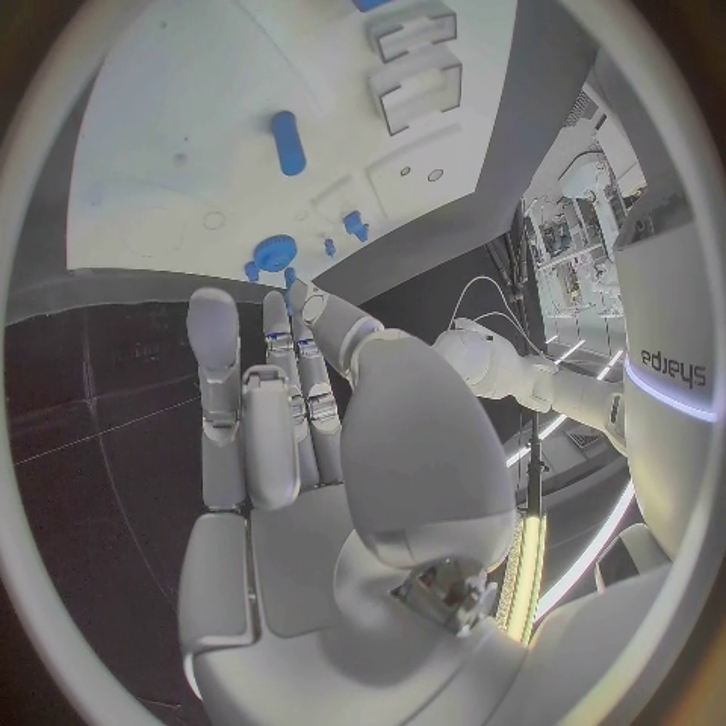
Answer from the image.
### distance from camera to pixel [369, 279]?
21.6 in

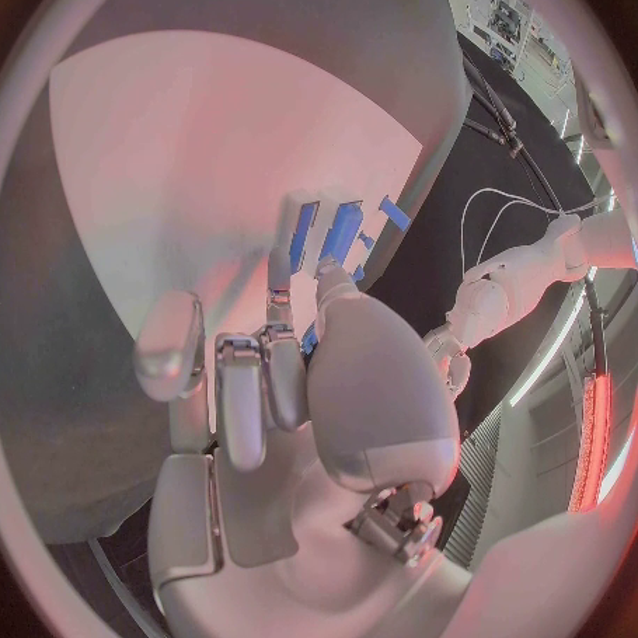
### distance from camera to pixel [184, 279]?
3.3 in

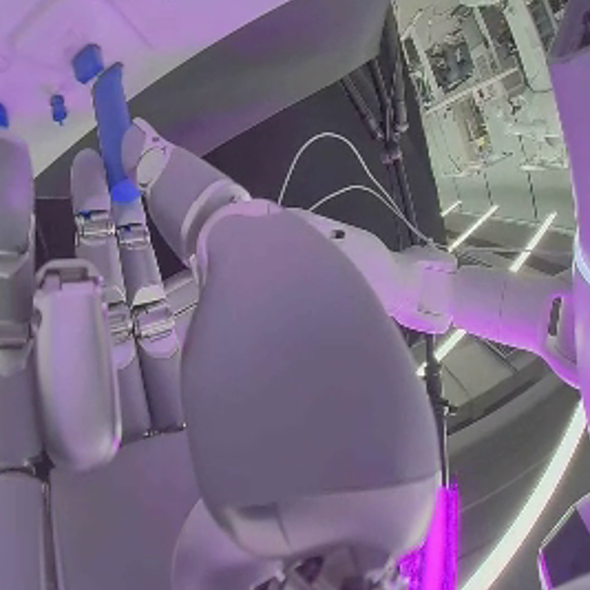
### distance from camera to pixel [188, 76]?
11.6 in

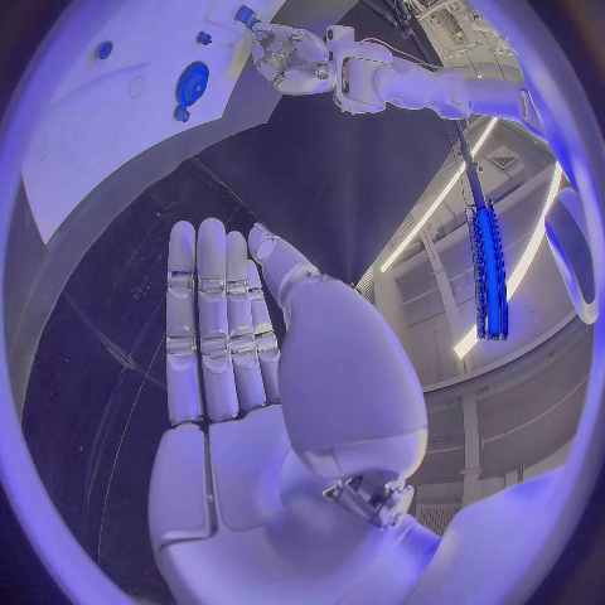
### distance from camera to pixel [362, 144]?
29.0 in

